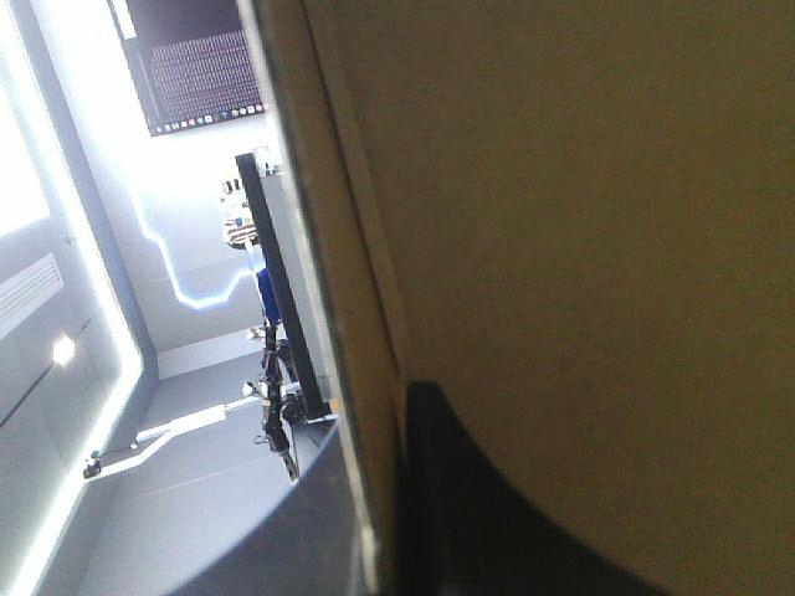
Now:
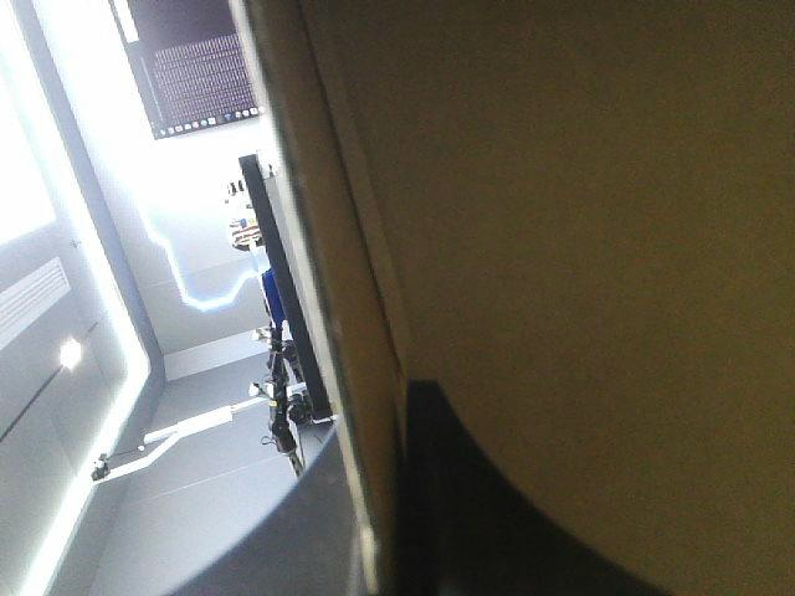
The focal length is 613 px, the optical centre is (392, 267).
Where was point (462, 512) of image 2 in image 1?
on the gripper
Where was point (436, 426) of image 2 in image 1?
on the gripper
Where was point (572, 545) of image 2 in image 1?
on the gripper
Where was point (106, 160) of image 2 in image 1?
[101, 157]
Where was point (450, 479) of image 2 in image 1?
on the gripper
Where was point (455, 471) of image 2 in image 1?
on the gripper
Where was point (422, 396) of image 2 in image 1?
on the gripper
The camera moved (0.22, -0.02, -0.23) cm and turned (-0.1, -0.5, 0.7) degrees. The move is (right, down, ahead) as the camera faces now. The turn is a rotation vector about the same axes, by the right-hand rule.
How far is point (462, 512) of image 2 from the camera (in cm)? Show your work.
Same point in image 1: it moves with the camera, so can't triangulate
Depth by eye ≈ 7.4 cm
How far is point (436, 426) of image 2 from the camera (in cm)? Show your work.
Same point in image 1: it moves with the camera, so can't triangulate
Depth by eye ≈ 9.7 cm
